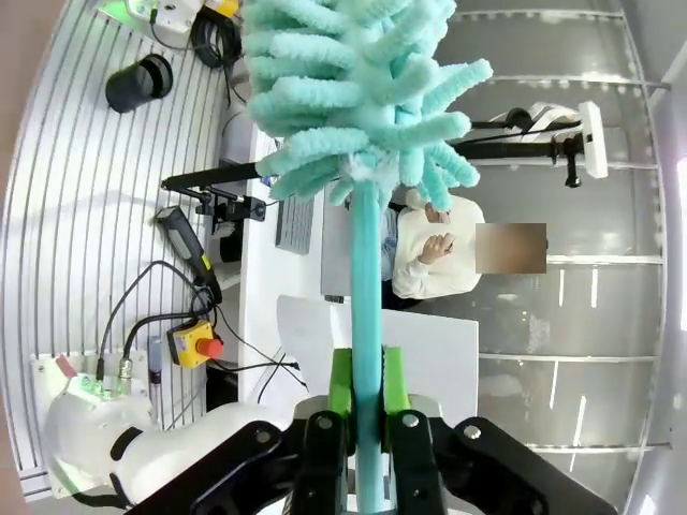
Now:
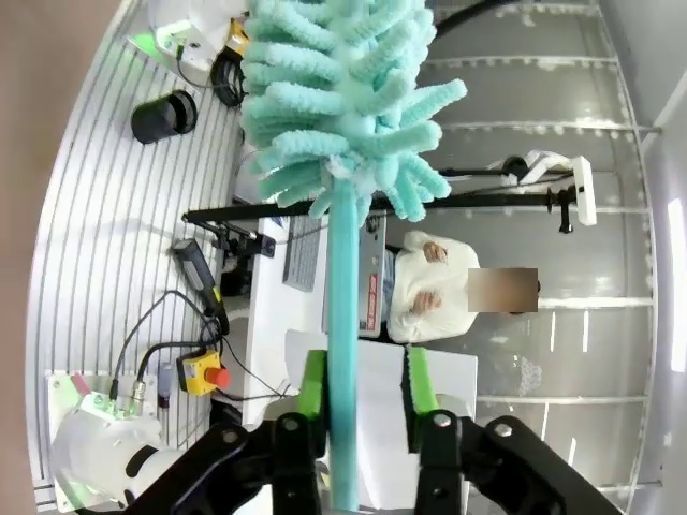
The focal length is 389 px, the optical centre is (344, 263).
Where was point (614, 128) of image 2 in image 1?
[621, 82]
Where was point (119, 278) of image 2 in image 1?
[101, 253]
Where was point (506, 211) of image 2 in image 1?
[511, 166]
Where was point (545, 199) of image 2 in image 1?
[549, 149]
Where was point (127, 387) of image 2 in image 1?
[114, 366]
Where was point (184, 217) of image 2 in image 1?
[163, 184]
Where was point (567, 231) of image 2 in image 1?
[574, 185]
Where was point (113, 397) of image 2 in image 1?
[99, 377]
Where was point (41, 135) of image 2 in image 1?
[0, 116]
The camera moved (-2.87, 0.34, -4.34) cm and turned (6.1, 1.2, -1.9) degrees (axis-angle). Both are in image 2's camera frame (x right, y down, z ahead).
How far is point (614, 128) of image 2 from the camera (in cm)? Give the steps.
In image 1: (621, 82)
Lens distortion: too large to triangulate
Depth ≈ 213.6 cm
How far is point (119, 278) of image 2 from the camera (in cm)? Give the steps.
In image 1: (101, 253)
Lens distortion: too large to triangulate
Depth ≈ 60.5 cm
